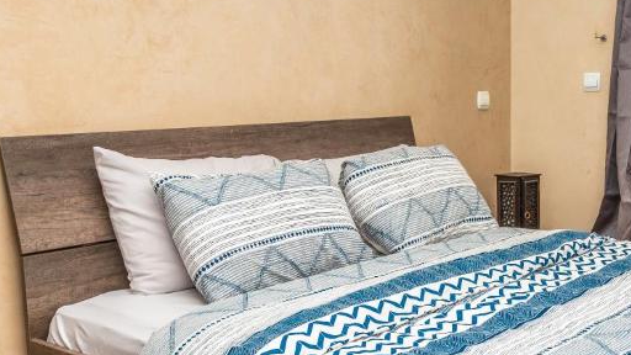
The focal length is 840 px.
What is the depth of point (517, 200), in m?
3.885
